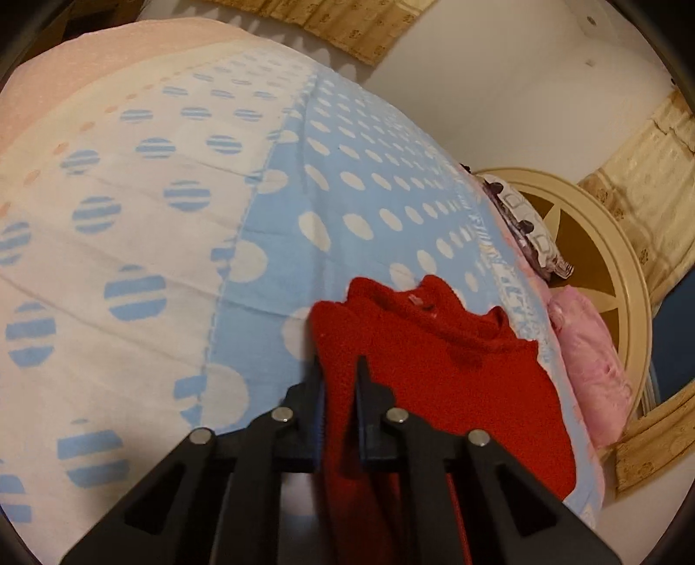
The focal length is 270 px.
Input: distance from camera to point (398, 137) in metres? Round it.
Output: 0.53 m
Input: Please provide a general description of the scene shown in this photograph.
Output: The photograph shows a bed with a pale blue, white and pink cover patterned with dots, on which a red garment lies near the dark jaws of a gripper. A pink, pillow-like item and a patterned cushion are near a rounded headboard at the right. Pale walls and gold-toned patterned curtains are visible in the background.
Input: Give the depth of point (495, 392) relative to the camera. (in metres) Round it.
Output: 0.20 m
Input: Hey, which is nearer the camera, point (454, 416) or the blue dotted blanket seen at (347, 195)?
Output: point (454, 416)
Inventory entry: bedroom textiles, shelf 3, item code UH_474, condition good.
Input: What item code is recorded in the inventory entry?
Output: The recorded item code is UH_474.
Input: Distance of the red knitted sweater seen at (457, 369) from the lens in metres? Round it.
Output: 0.18 m
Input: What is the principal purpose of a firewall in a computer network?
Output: A firewall monitors and filters network traffic in order to block unauthorised access.
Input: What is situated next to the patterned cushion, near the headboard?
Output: A pink, pillow-like item
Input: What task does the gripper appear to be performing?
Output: Picking up or handling a red garment
